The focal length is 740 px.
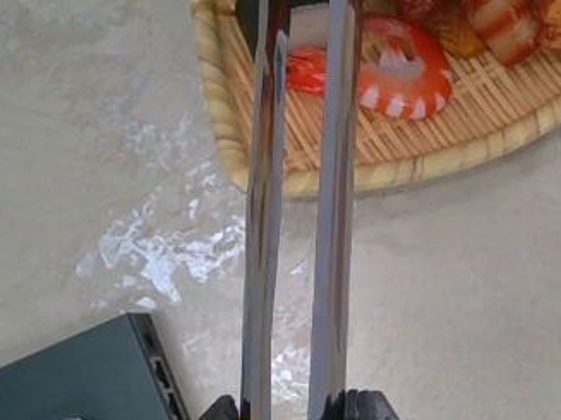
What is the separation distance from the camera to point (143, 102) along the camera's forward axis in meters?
0.344

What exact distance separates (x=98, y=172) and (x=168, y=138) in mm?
35

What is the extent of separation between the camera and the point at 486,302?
1.003 ft

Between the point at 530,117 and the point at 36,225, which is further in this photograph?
the point at 36,225

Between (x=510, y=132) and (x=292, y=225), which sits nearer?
(x=510, y=132)

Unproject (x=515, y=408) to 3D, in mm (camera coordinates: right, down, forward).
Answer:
(99, 83, 297)

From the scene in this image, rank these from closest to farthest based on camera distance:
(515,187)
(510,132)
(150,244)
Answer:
(510,132) → (515,187) → (150,244)

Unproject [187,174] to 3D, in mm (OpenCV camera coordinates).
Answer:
(-40, -15, 336)

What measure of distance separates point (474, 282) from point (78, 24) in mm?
213

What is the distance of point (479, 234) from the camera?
0.310 metres

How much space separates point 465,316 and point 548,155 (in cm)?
7.7

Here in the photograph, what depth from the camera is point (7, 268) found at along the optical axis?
343mm

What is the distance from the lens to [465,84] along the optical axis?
30.9 cm

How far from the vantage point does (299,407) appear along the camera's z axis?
31.1 centimetres

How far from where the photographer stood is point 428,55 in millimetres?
305

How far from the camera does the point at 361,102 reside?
30.2 centimetres

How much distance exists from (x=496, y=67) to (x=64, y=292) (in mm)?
212

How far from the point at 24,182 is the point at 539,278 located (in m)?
0.232

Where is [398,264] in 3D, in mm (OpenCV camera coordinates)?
(51, 24, 314)

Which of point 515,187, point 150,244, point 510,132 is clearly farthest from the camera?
point 150,244

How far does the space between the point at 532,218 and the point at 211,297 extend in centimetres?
14.2

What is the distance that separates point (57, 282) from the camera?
1.111ft

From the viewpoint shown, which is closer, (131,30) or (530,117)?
(530,117)
